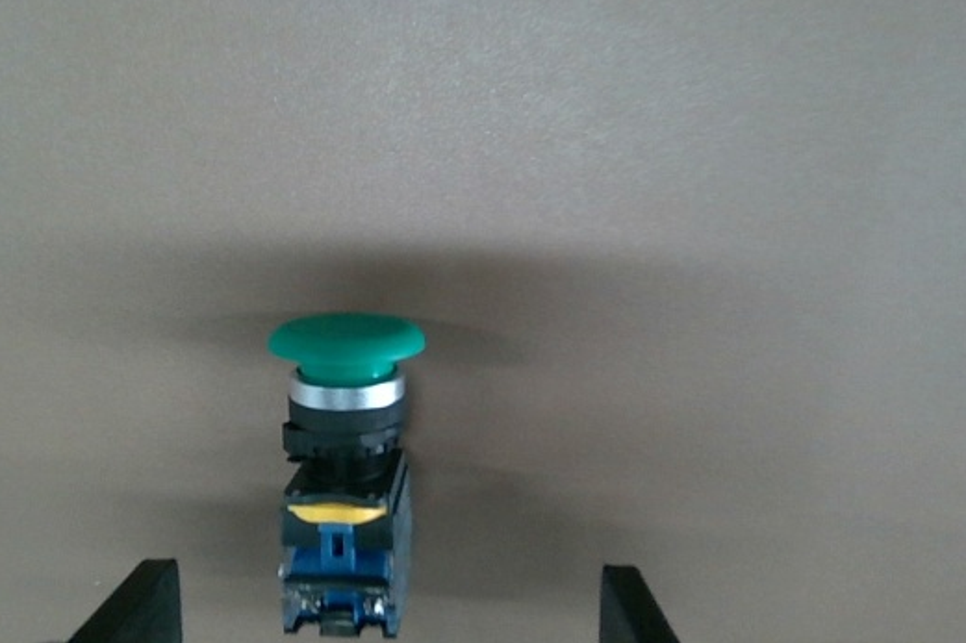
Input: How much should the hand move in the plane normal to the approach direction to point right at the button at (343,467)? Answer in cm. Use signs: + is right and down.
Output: [-1.4, -2.2]
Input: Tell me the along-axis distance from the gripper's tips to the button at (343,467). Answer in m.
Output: 0.017
